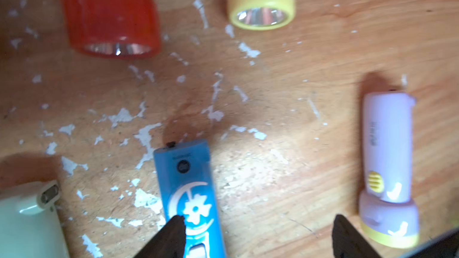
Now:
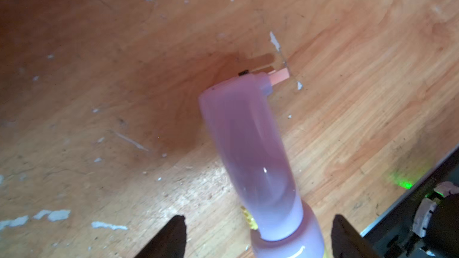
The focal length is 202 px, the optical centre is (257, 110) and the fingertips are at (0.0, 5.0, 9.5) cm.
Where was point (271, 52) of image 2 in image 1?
[400, 86]
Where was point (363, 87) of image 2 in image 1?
[444, 132]
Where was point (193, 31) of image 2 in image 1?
[366, 57]
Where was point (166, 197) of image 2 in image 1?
[315, 152]
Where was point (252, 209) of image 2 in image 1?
[386, 174]
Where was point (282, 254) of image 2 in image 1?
[396, 212]
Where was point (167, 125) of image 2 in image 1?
[333, 106]
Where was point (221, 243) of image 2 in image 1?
[330, 204]
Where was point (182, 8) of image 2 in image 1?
[366, 43]
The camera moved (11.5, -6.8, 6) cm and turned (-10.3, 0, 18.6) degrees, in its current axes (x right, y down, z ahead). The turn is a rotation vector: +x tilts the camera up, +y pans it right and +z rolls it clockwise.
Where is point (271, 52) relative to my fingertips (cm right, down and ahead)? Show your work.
Match in image 1: (400, 86)
Lens distortion: small
Corrected for the turn = (400, 86) rotated by (10.3, 0, -18.6) degrees = (387, 1)
Shift in x = 387 - 271 = 116 px
Pixels from centre = 387 - 257 = 130 px
Depth = (focal length * move right - pixels from centre * move ahead) / shift = (202 * 11.5 - 130 * 6) / 116 = (2323 - 780) / 116 = 1543 / 116 = 13.3 cm
Right of the camera: about 0.9 cm
Down from the camera: about -3.6 cm
From the fingertips = (right, down, depth) - fingertips = (0.9, -3.6, 13.3) - (0.0, 5.0, 9.5) = (0.9, -8.6, 3.8) cm
Between the fingers? no
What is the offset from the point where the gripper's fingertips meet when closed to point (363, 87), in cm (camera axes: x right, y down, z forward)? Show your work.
Match in image 1: (444, 132)
Lens distortion: small
Corrected for the turn = (444, 132) rotated by (10.3, 0, -18.6) degrees = (440, 34)
Shift in x = 440 - 363 = 77 px
Pixels from centre = 440 - 257 = 183 px
Depth = (focal length * move right - pixels from centre * move ahead) / shift = (202 * 11.5 - 183 * 6) / 77 = (2323 - 1098) / 77 = 1225 / 77 = 15.9 cm
Right of the camera = (x - centre x) * depth / focal length = (363 - 257) * 15.9 / 202 = 8.3 cm
Down from the camera = (y - centre y) * depth / focal length = (87 - 110) * 15.9 / 202 = -1.8 cm
From the fingertips = (right, down, depth) - fingertips = (8.3, -1.8, 15.9) - (0.0, 5.0, 9.5) = (8.3, -6.8, 6.4) cm
Between the fingers? no
